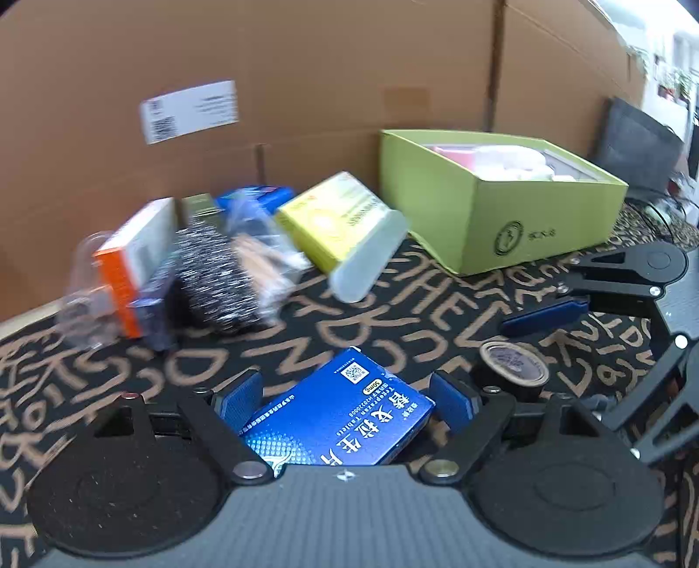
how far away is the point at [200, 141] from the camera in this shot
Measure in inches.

9.0 in.

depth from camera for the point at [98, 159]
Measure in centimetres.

18.5 cm.

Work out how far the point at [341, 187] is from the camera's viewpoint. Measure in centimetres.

29.0 cm.

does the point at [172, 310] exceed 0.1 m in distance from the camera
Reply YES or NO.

YES.

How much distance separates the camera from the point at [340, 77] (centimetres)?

25.6 cm.

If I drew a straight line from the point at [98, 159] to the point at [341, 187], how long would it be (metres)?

0.221 m.

